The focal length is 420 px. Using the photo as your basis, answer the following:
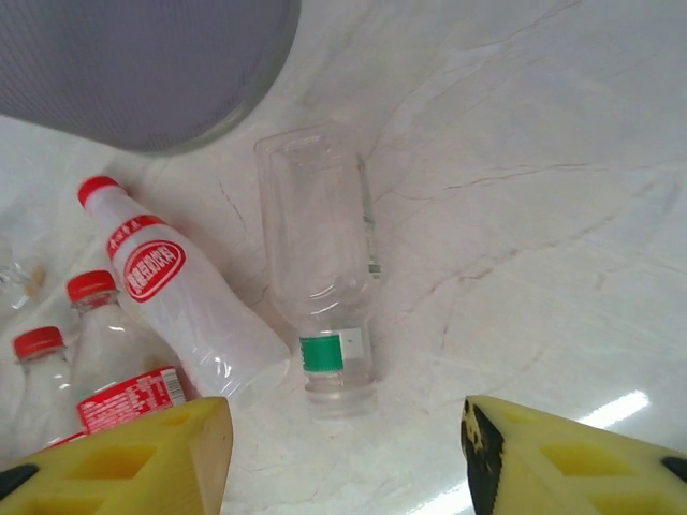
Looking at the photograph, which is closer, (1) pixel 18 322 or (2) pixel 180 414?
(2) pixel 180 414

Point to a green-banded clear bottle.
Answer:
[321,258]

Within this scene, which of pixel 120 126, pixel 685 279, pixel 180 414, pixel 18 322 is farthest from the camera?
pixel 18 322

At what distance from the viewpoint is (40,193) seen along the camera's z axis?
1.174ft

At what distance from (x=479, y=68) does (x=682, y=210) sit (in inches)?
5.37

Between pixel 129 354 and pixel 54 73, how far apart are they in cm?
18.6

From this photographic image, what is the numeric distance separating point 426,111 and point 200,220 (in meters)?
0.175

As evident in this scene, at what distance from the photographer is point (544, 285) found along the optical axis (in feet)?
0.784

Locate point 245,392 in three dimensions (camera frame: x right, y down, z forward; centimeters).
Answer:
(-5.3, 7.6, 24.0)

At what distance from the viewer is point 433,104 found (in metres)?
0.262

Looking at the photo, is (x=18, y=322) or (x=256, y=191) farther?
(x=18, y=322)

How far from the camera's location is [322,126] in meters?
0.283

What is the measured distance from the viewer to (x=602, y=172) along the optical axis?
0.763 ft

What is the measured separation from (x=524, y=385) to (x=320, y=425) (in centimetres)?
12.9

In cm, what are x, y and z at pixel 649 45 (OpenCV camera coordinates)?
(17.0, -11.6, 22.8)

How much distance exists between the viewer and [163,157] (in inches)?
12.58

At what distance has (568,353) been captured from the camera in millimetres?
234

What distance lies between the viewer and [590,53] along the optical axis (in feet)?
0.776
